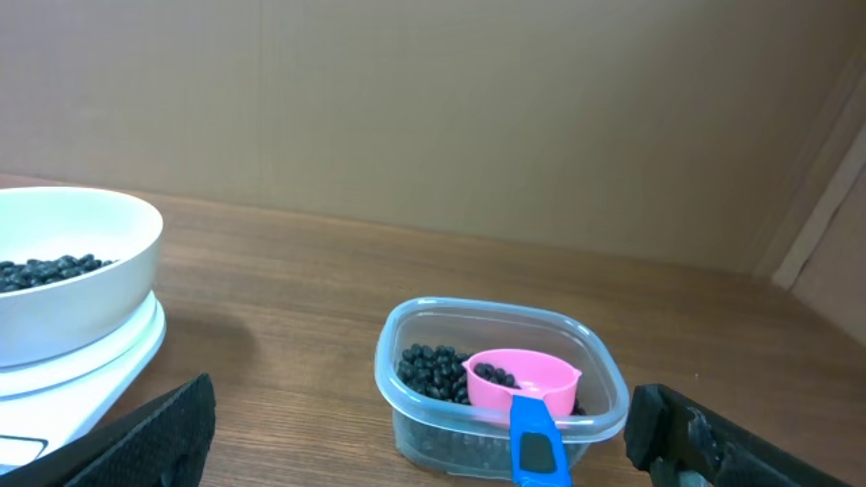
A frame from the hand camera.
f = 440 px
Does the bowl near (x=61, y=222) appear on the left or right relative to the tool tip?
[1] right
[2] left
2
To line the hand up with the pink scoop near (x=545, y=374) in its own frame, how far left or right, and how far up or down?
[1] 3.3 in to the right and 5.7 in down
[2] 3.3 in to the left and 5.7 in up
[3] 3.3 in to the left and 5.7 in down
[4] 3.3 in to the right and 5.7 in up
1
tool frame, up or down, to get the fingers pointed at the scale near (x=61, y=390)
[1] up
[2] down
2
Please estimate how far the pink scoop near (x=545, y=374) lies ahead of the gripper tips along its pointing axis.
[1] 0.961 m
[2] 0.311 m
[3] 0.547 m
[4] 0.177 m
4
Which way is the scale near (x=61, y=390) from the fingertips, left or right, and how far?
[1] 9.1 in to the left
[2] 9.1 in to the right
1
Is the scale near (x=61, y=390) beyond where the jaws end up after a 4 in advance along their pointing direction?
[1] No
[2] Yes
2
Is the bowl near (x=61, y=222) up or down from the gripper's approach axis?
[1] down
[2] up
1
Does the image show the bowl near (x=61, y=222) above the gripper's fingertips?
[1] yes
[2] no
1
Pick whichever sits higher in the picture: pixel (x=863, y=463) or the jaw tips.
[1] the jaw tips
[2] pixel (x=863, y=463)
1
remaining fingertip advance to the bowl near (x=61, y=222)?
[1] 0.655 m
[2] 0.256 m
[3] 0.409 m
2
